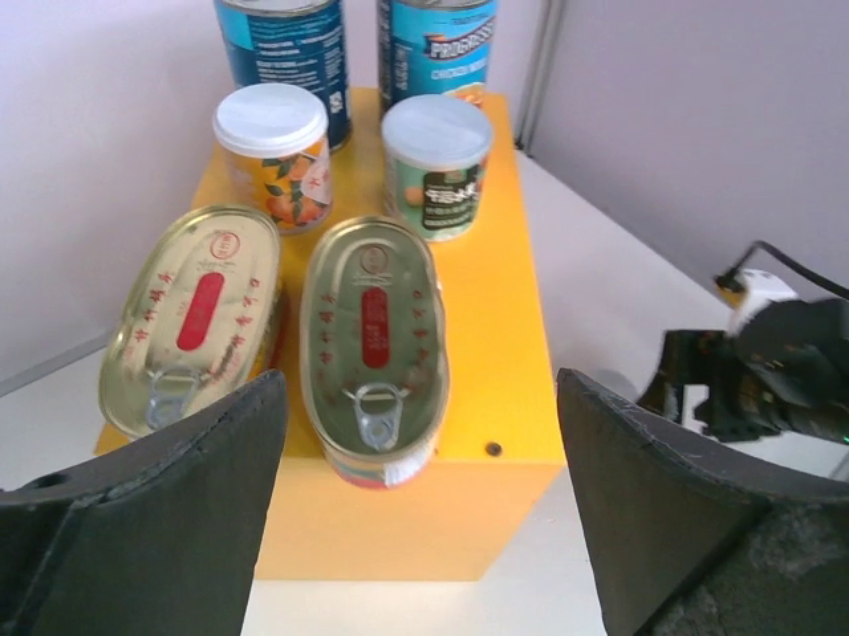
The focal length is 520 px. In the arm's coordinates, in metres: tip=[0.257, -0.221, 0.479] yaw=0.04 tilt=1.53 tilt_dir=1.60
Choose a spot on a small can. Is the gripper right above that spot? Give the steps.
Small can: pixel (373, 314)
Going straight down, the gripper lands at: (403, 617)
Gap right in the picture ≈ -0.022 m
Gap up in the picture ≈ 0.088 m
Picture right, in the arm's axes = (cos(yaw), sin(yaw)) = (cos(0.04), sin(0.04)) = (0.999, 0.040)
Picture up, in the arm's axes = (-sin(yaw), cos(yaw)) = (-0.040, 0.999)
Move = gap right · picture right + gap up · picture up = -0.022 · (0.999, 0.040) + 0.088 · (-0.040, 0.999) = (-0.025, 0.087) m
New position = tip + move = (0.257, -0.221) + (-0.025, 0.087) = (0.232, -0.134) m
Length of the move = √((-0.025)² + 0.087²) = 0.091 m
Lined up (within 0.02 m)? 0.091 ≥ 0.02, so no
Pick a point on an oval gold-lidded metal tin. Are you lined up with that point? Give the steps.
Oval gold-lidded metal tin: pixel (199, 323)
Going straight down, the gripper lands at: (403, 617)
Gap right in the picture ≈ -0.107 m
Gap up in the picture ≈ 0.079 m
Picture right, in the arm's axes = (cos(yaw), sin(yaw)) = (cos(0.04), sin(0.04)) = (0.999, 0.040)
Picture up, in the arm's axes = (-sin(yaw), cos(yaw)) = (-0.040, 0.999)
Move = gap right · picture right + gap up · picture up = -0.107 · (0.999, 0.040) + 0.079 · (-0.040, 0.999) = (-0.110, 0.075) m
New position = tip + move = (0.257, -0.221) + (-0.110, 0.075) = (0.147, -0.146) m
Length of the move = √((-0.110)² + 0.075²) = 0.133 m
Lined up (within 0.02 m)? 0.133 ≥ 0.02, so no
